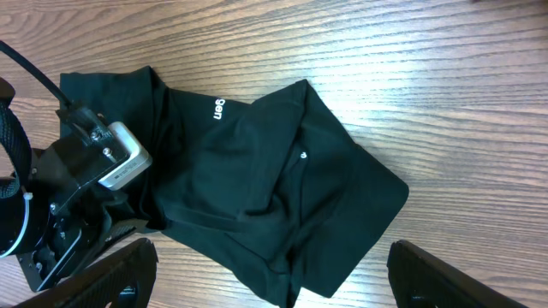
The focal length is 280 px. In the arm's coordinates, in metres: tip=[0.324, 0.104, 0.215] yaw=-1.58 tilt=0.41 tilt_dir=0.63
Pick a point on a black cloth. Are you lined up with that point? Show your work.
Black cloth: at (261, 188)
Spot straight below the gripper: (320, 167)
Error right in the image ≈ -0.059 m
Error up in the image ≈ -0.024 m
Image right, in the arm's axes = (cos(yaw), sin(yaw)) = (cos(-1.58), sin(-1.58)) = (-0.009, -1.000)
Image up, in the arm's axes = (-sin(yaw), cos(yaw)) = (1.000, -0.009)
Move = error right × image right + error up × image up = -0.059 × (-0.009, -1.000) + (-0.024) × (1.000, -0.009) = (-0.023, 0.059) m
Target = tip + move = (0.324, 0.104) + (-0.023, 0.059) = (0.301, 0.163) m
Distance to move = √((-0.023)² + 0.059²) = 0.063 m
Lined up (within 0.02 m)? 0.063 ≥ 0.02, so no
